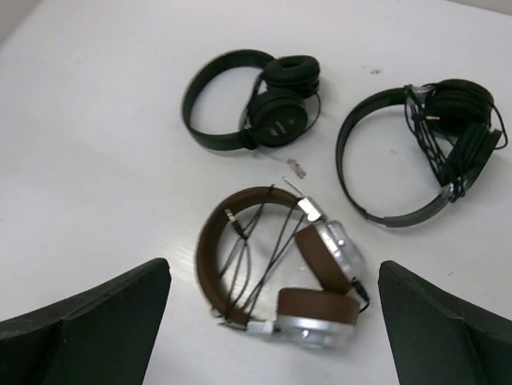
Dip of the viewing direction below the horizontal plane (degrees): 63
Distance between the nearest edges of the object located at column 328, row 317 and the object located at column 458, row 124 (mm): 33
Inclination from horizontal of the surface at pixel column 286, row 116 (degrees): 78
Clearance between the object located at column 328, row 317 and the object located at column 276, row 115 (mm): 66
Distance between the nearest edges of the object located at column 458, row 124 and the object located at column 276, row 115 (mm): 30
